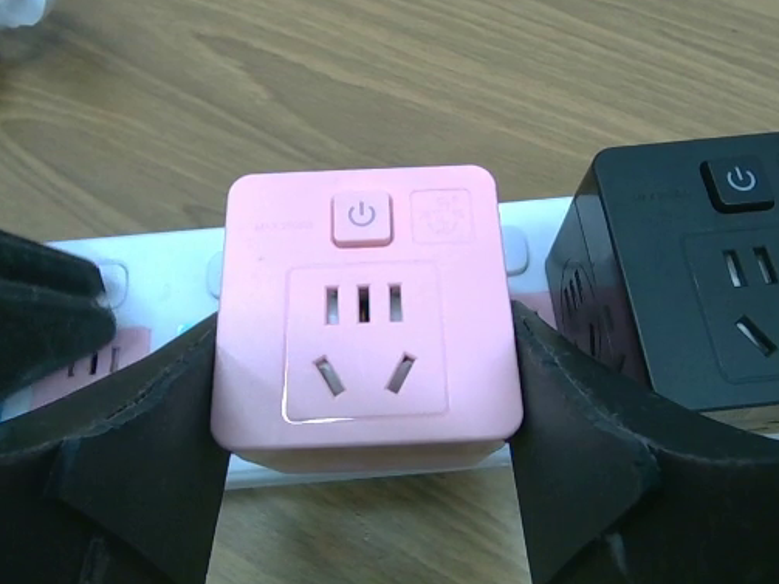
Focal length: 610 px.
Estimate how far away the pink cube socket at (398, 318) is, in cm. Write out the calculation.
Physical span ≈ 5.5 cm
Opposite edges: (219, 327), (510, 314)
Span in pixels = √((510 − 219)² + (327 − 314)²) = 291 px
Distance from the camera = focal length × physical span / span in pixels = 610 × 5.5 / 291 = 11.5 cm
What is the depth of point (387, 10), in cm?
24.5
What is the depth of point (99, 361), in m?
0.170
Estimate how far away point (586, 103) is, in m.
0.225
